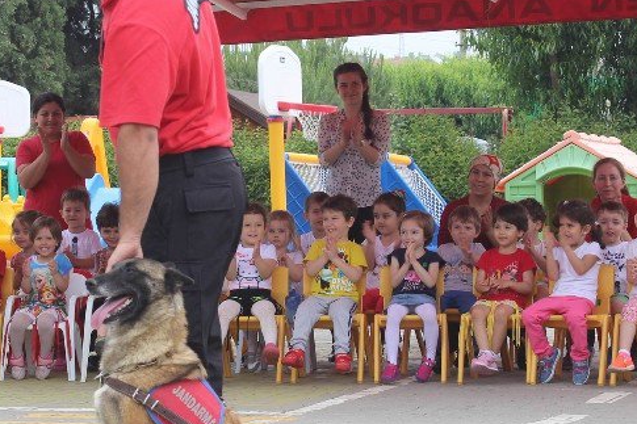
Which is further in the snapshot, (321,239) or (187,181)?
(321,239)

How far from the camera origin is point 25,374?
500 inches

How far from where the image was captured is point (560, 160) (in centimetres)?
2259

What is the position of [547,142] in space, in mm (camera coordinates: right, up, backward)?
(3549, 1084, -26369)

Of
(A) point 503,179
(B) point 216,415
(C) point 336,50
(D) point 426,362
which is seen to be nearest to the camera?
(B) point 216,415

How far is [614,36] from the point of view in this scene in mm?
33263

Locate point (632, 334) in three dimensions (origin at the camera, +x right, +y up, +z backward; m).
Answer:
(2.11, -0.82, -11.48)

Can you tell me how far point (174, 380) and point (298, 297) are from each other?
6740mm

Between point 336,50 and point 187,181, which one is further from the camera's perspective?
point 336,50

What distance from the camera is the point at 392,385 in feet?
38.8

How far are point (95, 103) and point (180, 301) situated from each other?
4807cm

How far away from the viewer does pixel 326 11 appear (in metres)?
15.2

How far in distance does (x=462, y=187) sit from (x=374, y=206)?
504 inches

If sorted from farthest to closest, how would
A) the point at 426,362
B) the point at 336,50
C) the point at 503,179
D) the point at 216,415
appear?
the point at 336,50, the point at 503,179, the point at 426,362, the point at 216,415

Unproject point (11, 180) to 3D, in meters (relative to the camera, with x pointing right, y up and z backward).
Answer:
(-4.42, 0.45, -23.91)

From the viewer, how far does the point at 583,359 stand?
11.6m

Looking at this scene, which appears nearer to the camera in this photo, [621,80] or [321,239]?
[321,239]

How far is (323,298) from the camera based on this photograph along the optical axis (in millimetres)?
12163

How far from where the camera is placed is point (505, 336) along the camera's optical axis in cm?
1252

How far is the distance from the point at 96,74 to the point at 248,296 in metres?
42.6

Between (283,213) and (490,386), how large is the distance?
84.9 inches

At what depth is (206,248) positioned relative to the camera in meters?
5.79

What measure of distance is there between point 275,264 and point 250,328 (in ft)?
1.72
